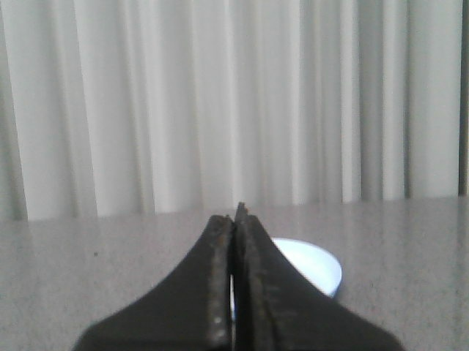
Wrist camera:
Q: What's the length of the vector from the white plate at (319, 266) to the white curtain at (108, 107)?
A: About 20.7 in, straight-line.
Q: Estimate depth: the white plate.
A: Roughly 18.3 in from the viewpoint.
